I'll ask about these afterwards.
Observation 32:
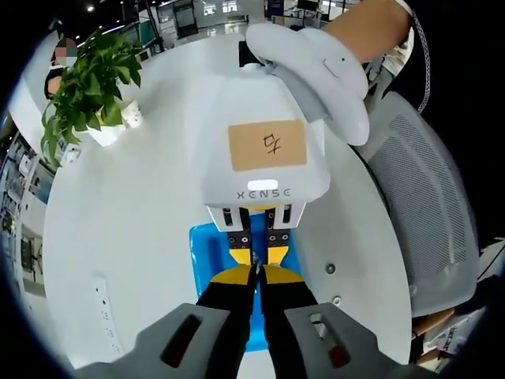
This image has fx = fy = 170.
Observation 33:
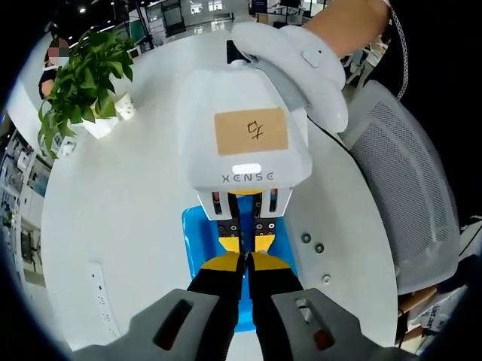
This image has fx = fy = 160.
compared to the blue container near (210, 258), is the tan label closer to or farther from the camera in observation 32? closer
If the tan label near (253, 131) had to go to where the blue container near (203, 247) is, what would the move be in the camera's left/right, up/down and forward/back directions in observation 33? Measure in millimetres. 61 mm left / 113 mm down / 158 mm forward
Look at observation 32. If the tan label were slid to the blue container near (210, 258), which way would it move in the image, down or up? down
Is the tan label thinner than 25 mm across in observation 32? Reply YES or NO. YES
